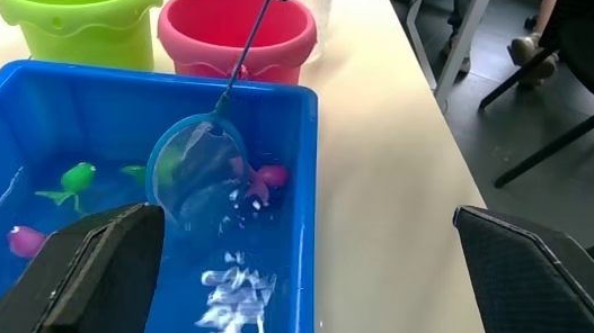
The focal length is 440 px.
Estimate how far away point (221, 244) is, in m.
0.244
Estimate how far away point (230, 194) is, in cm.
25.7
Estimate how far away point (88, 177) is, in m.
0.272
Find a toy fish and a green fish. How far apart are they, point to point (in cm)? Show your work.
Toy fish: at (26, 240), depth ≈ 22.6 cm
Green fish: at (77, 180), depth ≈ 26.6 cm
Offset in the image plane ≈ 3.3 cm
Depth offset = 26.6 - 22.6 = 4.0 cm
Total distance = √(offset in the image plane² + depth offset²) = √(3.3² + 4.0²) = 5.2 cm
